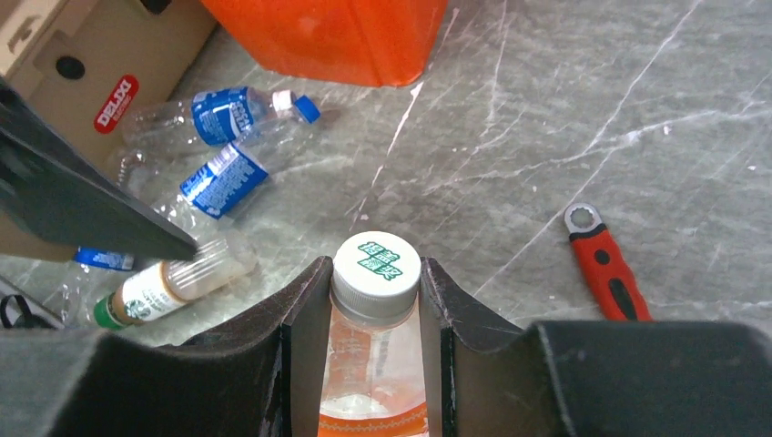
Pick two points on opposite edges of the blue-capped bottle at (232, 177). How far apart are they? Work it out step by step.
Real size ≈ 5.5 cm
Endpoints: (216, 156), (247, 195)
Apparent size = √((247 − 216)² + (195 − 156)²) = 50 px
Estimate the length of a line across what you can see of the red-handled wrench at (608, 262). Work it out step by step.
Real size ≈ 3.6 cm
Endpoints: (584, 275), (622, 256)
Apparent size = √((622 − 584)² + (275 − 256)²) = 42 px
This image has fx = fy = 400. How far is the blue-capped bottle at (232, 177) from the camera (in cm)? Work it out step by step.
Distance from the camera = focal length × real size / apparent size = 400 × 5.5 / 50 = 44.0 cm
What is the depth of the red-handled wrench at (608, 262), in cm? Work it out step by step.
Distance from the camera = focal length × real size / apparent size = 400 × 3.6 / 42 = 34.3 cm
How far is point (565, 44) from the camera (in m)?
0.441
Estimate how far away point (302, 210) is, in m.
0.446
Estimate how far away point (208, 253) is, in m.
0.401
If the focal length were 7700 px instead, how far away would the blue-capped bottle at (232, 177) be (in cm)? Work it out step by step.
Distance from the camera = focal length × real size / apparent size = 7700 × 5.5 / 50 = 847.0 cm
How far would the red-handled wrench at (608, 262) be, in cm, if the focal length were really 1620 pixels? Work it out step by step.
Distance from the camera = focal length × real size / apparent size = 1620 × 3.6 / 42 = 138.9 cm
